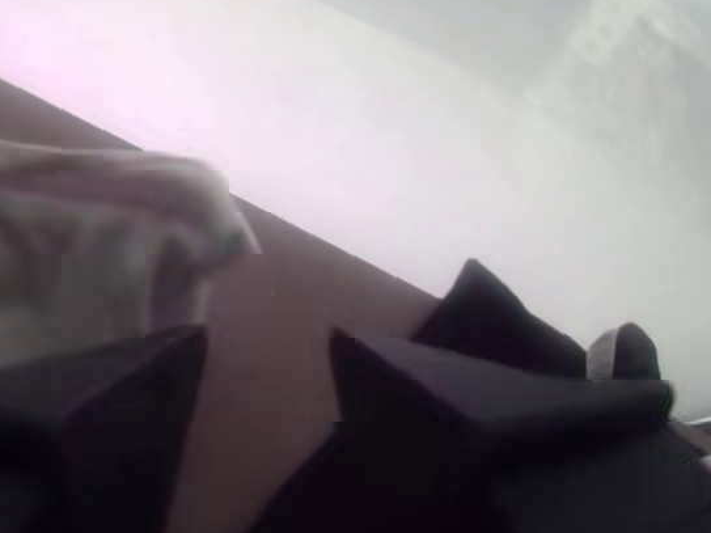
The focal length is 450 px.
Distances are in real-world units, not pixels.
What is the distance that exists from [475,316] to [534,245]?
2.64 inches

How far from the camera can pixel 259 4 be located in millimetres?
247

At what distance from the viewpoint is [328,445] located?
18.9 centimetres

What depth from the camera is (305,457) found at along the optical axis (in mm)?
186

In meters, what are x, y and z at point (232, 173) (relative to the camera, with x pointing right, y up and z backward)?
(-0.063, 0.048, -0.221)

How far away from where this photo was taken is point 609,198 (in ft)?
0.892

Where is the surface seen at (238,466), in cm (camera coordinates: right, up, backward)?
(-4.7, -8.8, -17.7)

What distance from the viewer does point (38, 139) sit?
0.196 metres

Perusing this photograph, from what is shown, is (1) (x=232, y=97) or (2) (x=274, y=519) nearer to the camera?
(2) (x=274, y=519)

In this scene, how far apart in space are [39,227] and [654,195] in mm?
363

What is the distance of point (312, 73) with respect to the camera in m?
0.259

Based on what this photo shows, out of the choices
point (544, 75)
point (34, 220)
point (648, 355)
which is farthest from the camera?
point (544, 75)

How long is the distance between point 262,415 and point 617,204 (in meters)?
0.259

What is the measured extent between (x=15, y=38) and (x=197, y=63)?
0.143 meters

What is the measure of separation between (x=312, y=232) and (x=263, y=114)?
0.251ft

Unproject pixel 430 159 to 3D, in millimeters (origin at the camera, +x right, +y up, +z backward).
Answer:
(45, 62, -257)

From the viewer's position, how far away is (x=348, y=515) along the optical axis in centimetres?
17.4

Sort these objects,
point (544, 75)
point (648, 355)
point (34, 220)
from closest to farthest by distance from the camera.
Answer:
point (34, 220) → point (648, 355) → point (544, 75)

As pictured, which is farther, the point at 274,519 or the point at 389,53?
the point at 389,53

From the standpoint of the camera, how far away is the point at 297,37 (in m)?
0.260

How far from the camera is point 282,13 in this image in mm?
250

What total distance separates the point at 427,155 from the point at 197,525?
8.98 inches

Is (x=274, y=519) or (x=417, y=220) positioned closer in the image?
(x=274, y=519)
